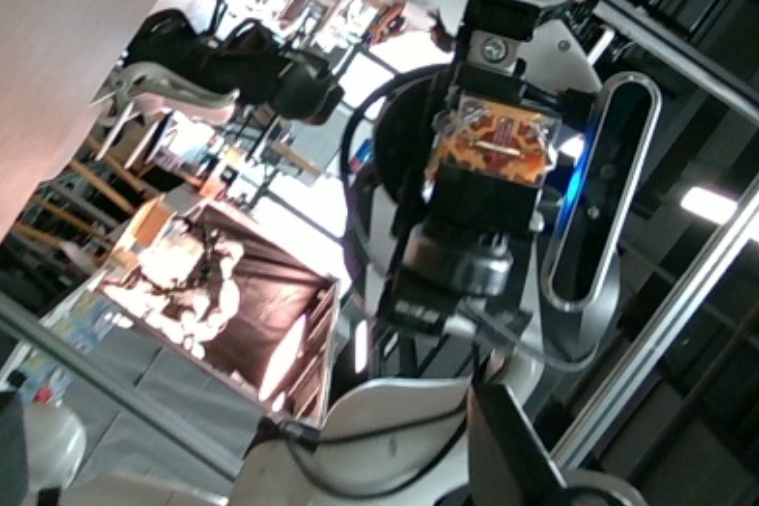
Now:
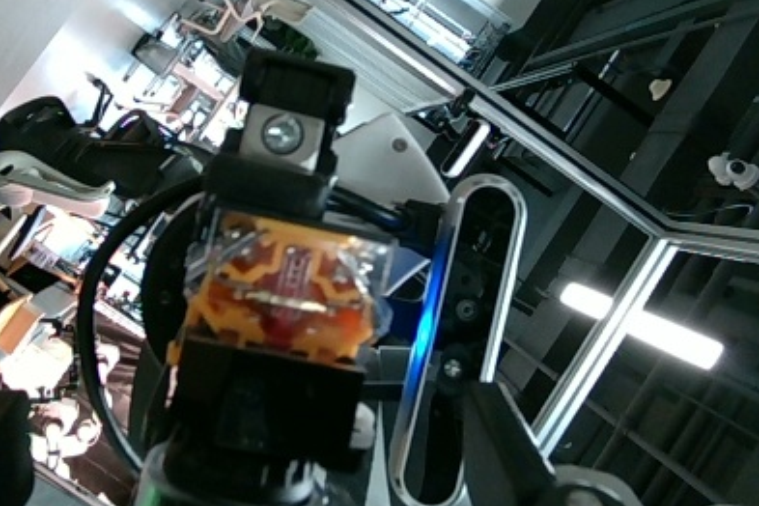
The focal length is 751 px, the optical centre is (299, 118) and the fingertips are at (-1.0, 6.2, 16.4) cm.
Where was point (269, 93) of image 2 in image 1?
[483, 22]
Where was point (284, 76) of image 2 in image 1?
[493, 10]
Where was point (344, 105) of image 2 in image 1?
[532, 28]
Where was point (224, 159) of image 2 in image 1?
[465, 66]
